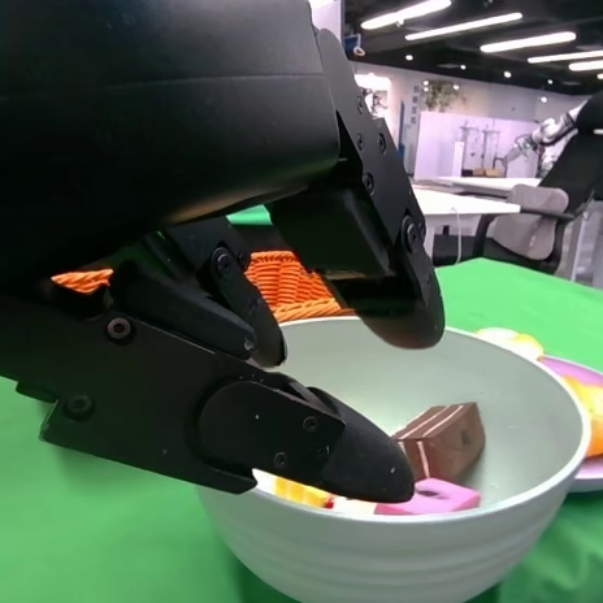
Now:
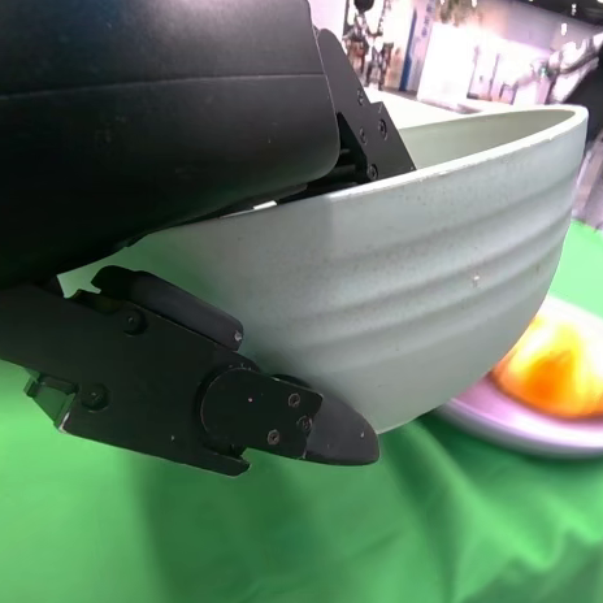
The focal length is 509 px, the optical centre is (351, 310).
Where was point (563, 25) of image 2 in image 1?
[543, 99]
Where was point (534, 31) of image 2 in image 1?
[516, 108]
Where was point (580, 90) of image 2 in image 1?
[565, 158]
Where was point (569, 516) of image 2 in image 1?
[591, 541]
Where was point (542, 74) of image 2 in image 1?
[528, 149]
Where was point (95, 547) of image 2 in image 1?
[199, 596]
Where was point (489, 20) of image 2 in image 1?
[472, 102]
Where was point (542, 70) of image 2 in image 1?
[527, 146]
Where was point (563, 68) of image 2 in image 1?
[546, 141]
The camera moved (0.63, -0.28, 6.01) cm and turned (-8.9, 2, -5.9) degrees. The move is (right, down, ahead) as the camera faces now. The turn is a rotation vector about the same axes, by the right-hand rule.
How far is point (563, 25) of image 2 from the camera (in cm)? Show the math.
In image 1: (543, 99)
Lens distortion: small
Corrected for the turn = (543, 99) rotated by (8.9, -2, 5.9) degrees = (563, 25)
Disparity in x = 563 - 563 = 0 px, too small to triangulate
Depth by eye ≈ 580.7 cm
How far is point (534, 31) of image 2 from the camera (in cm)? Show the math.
In image 1: (516, 108)
Lens distortion: small
Corrected for the turn = (516, 108) rotated by (8.9, -2, 5.9) degrees = (533, 32)
Disparity in x = 533 - 534 = -1 px, too small to triangulate
Depth by eye ≈ 581.1 cm
